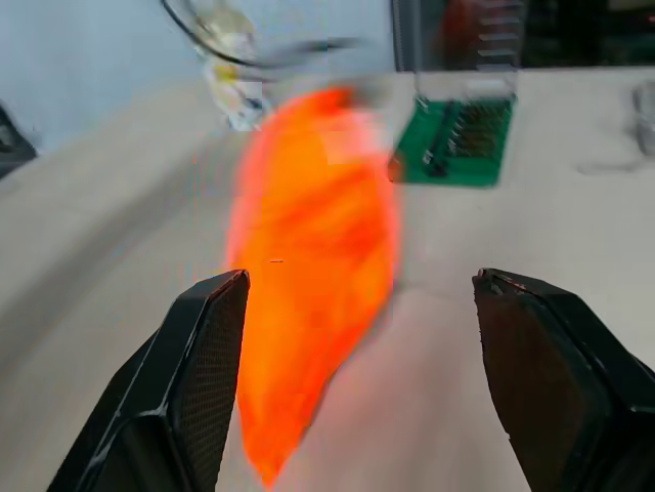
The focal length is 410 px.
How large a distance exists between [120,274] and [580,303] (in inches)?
14.84

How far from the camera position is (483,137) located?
36.5cm

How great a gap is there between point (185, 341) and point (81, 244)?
1.401ft

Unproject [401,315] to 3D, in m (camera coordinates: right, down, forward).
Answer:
(0.052, 0.045, 0.264)

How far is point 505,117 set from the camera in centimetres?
38.2

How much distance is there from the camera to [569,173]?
333 mm

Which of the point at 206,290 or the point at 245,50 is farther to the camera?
the point at 245,50

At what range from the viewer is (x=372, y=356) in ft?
0.814

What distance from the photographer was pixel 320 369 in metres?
0.229

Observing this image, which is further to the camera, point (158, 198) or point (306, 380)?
point (158, 198)

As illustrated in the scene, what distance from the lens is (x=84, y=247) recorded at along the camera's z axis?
41.7 cm

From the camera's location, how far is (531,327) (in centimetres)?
7.3

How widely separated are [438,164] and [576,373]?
31.4cm

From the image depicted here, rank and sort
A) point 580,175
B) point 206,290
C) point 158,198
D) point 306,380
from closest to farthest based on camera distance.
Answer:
1. point 206,290
2. point 306,380
3. point 580,175
4. point 158,198

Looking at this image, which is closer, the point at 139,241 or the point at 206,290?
the point at 206,290

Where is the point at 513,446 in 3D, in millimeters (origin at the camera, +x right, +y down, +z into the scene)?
(37, 39, 78)

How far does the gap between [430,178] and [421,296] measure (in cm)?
12.9

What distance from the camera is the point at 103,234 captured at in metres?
0.426

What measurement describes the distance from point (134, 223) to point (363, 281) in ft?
0.969

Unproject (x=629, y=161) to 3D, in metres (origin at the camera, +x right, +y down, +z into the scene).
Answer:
(0.251, -0.069, 0.326)

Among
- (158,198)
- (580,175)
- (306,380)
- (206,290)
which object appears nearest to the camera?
(206,290)

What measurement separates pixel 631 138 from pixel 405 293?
254 mm

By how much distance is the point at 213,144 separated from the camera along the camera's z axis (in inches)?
20.85
